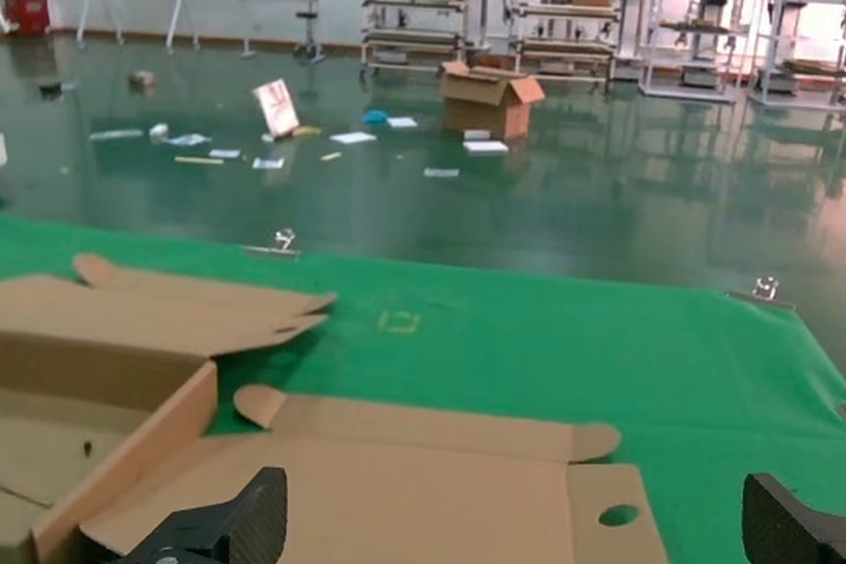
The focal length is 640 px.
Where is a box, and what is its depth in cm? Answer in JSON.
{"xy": [485, 98], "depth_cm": 417.8}
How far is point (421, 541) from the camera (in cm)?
40.3
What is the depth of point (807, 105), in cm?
552.0
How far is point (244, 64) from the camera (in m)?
6.069
